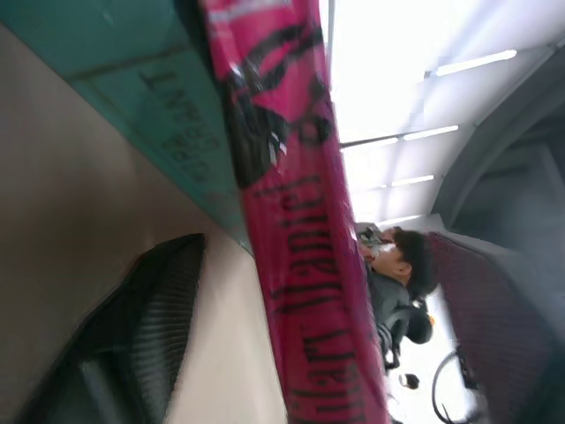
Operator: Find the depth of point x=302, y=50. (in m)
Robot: 0.06
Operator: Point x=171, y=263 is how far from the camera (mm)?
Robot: 75
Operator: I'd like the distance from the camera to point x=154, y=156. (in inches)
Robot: 4
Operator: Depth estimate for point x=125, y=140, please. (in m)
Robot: 0.09
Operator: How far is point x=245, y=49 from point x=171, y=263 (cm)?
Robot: 5
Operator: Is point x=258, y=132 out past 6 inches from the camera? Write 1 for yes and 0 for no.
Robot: 0
